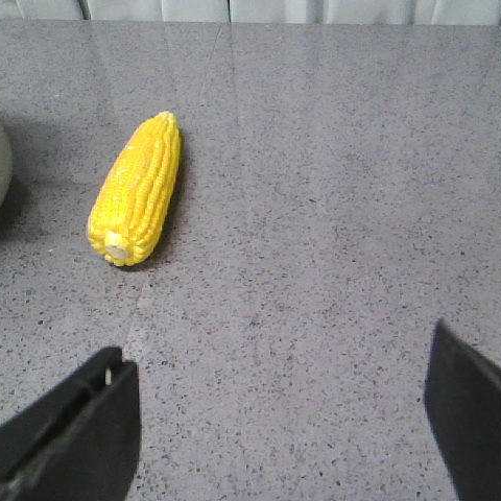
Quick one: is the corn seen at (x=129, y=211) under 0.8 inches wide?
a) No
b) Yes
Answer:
a
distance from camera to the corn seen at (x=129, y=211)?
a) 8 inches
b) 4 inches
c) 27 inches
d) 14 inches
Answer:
d
